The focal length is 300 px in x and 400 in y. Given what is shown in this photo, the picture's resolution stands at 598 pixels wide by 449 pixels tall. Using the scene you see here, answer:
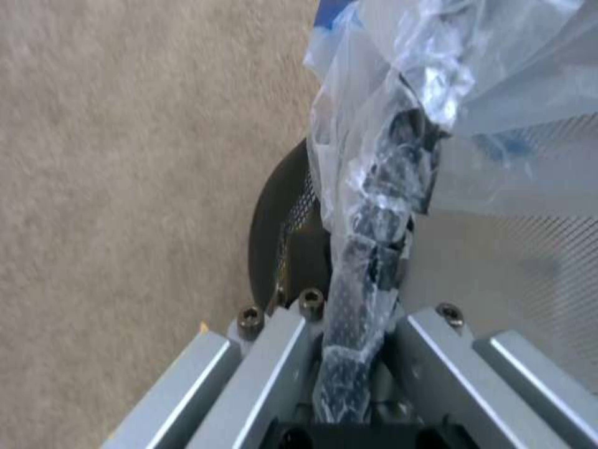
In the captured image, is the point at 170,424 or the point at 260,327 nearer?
the point at 170,424

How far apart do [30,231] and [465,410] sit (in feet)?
1.40

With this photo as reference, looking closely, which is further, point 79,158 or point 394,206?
point 79,158

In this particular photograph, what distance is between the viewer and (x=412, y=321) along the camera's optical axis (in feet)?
0.29

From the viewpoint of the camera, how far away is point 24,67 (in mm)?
344

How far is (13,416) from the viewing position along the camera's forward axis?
1.021 ft

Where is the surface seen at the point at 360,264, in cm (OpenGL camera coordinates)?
(1.8, -0.8, -8.8)

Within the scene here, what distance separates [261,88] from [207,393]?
35.7cm

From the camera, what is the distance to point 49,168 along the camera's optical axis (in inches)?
13.31

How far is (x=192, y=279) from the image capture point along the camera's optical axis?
0.35m

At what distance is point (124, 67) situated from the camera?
36.2 cm

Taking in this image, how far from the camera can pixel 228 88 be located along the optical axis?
0.38 meters

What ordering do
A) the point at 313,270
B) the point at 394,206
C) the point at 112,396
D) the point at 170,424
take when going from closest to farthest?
the point at 170,424 → the point at 394,206 → the point at 313,270 → the point at 112,396

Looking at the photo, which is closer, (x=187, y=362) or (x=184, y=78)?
(x=187, y=362)

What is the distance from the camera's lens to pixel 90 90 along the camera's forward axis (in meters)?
0.35

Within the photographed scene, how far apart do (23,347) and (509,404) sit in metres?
0.43

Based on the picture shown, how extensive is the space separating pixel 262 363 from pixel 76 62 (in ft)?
1.36

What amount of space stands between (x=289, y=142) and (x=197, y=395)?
0.35 metres

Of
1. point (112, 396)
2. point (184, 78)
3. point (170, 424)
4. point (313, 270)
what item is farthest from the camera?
point (184, 78)

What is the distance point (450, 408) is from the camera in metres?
0.07

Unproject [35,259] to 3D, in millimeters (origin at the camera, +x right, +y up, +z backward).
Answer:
(-291, -27, -327)

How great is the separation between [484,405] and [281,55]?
398 mm

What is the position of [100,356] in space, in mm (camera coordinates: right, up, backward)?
(-220, -108, -330)
